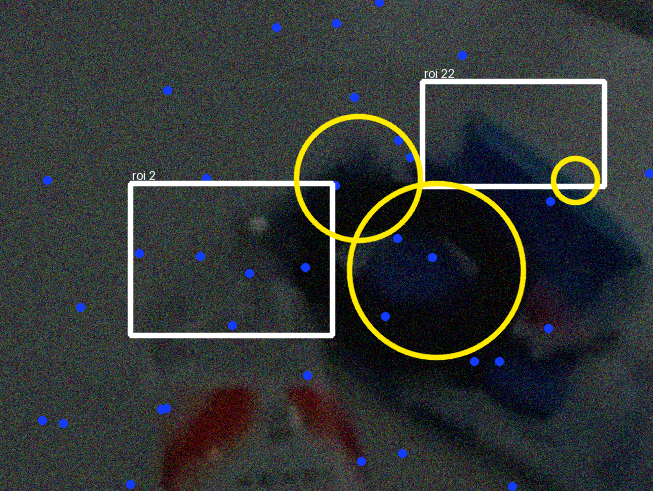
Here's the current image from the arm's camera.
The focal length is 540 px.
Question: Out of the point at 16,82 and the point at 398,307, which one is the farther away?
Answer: point at 16,82

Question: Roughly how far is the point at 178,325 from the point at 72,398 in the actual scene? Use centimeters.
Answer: 6.8

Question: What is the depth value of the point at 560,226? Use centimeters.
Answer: 24.7

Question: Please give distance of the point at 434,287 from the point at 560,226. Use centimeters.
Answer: 7.6

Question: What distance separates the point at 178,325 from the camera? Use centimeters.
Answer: 13.4

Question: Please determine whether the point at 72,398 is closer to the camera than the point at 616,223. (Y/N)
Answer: Y

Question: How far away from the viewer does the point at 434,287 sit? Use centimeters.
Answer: 23.1

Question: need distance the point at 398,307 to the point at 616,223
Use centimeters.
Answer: 12.0

